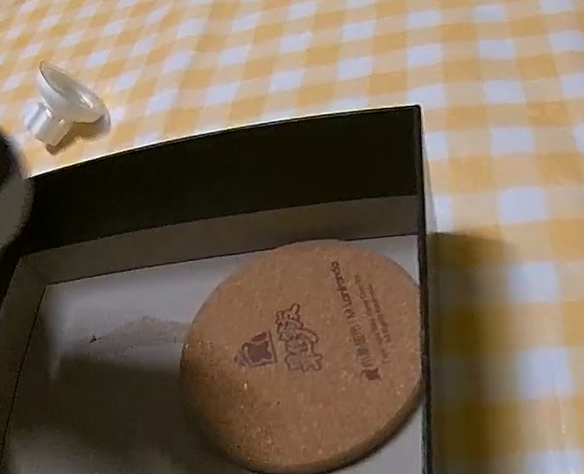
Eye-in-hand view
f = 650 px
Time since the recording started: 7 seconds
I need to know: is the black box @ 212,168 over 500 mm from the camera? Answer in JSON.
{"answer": false}

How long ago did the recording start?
7 seconds ago

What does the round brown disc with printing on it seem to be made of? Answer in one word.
Cork

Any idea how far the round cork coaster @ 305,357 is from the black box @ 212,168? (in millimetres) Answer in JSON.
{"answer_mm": 81}

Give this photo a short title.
Coaster in an Open Box

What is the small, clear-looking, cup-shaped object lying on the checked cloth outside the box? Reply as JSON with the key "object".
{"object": "suction cup"}

